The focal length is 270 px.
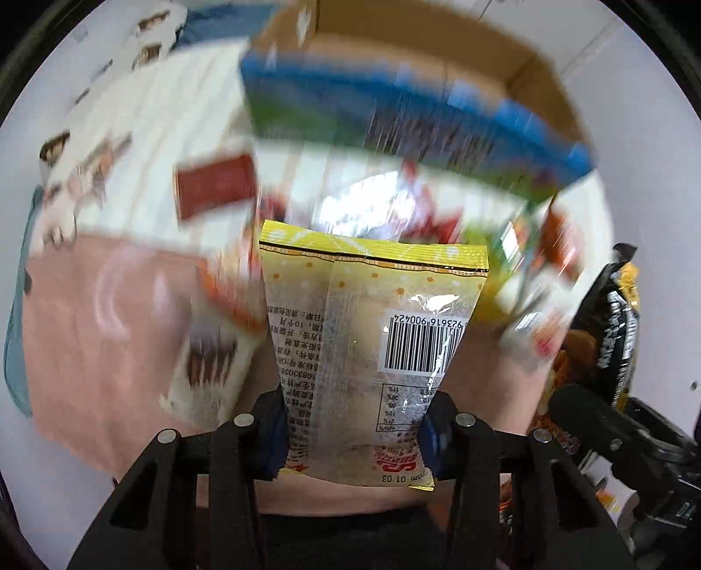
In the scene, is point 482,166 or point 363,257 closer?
point 363,257

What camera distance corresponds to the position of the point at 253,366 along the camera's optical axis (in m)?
0.244

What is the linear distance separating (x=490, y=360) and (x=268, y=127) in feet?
1.234

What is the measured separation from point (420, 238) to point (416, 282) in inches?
8.51

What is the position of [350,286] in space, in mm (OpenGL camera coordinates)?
(0, 4, -91)

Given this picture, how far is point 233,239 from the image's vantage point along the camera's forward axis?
0.855 ft

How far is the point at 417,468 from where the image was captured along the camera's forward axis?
9.5cm

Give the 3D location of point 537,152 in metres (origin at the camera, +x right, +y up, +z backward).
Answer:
(0.212, 0.164, -0.214)

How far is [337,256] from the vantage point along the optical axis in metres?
0.092

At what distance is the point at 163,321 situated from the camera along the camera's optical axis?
243 millimetres

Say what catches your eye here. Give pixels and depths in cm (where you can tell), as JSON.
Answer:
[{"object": "pink cloth", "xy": [100, 333]}, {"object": "open cardboard carton", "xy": [525, 65]}, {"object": "tilted blue-and-green box", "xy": [394, 117], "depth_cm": 22.7}, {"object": "pale yellow pouch", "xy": [372, 333], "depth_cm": 9.1}]

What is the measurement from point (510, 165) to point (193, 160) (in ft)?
1.261

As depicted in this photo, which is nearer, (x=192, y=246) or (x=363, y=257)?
(x=363, y=257)

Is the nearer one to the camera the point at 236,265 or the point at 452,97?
the point at 452,97

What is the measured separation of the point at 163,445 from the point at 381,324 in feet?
0.275

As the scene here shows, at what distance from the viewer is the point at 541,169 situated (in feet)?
0.785

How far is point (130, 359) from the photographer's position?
22.5 centimetres

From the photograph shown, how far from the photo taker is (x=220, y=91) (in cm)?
27.2
